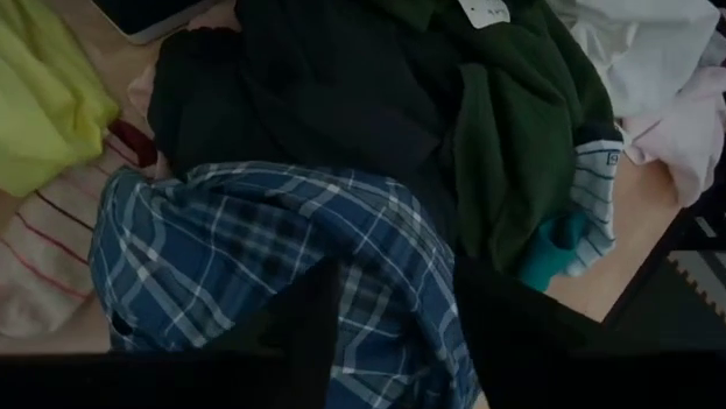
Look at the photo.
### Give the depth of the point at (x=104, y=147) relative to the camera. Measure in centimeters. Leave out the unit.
29.4

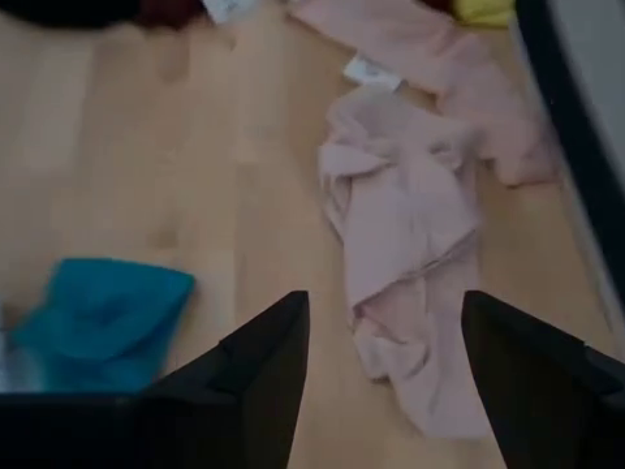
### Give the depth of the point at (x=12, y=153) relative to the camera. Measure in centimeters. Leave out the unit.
34.8

